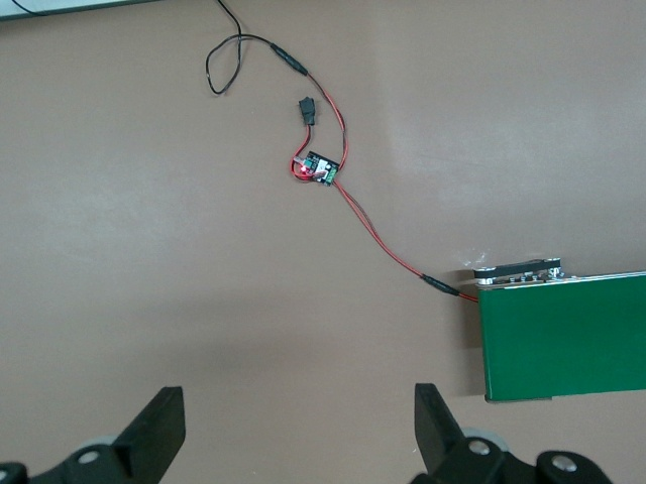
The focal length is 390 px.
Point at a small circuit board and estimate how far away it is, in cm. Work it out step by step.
Pixel: (319, 166)
Endpoints: (303, 160), (334, 176)
Apparent span = sqrt((334 - 303)^2 + (176 - 160)^2) = 35 px
True span: about 5.1 cm
Depth = focal length * true span / apparent span = 390 * 5.1 / 35 = 56.8 cm
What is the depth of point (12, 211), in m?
0.610
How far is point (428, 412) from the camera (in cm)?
12.8
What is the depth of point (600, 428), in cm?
57.3
